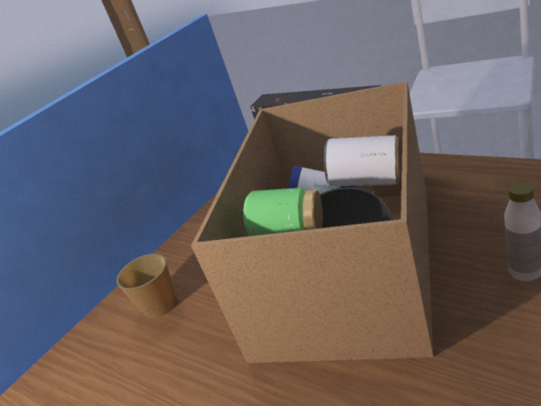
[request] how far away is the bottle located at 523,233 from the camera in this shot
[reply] It's about 0.700 metres away.
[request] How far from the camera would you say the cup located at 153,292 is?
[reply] 0.882 metres, roughly.
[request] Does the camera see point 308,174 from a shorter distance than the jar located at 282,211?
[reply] Nope.
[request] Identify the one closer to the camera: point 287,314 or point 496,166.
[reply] Point 287,314 is closer.
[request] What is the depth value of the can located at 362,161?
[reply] 0.789 metres or so.
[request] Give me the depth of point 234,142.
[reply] About 1.342 metres from the camera.
